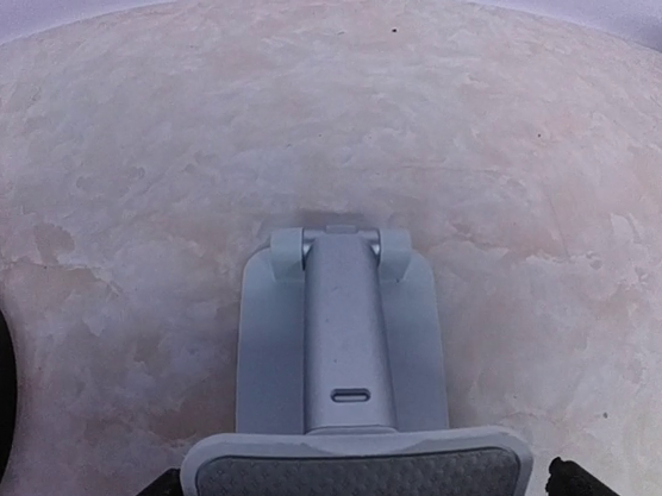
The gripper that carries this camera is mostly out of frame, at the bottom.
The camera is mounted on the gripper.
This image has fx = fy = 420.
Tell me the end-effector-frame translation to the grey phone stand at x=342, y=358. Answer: Left: 0.7 centimeters, up: 2.6 centimeters, forward: 2.2 centimeters
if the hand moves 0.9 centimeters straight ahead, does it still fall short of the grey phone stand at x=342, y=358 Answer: Yes
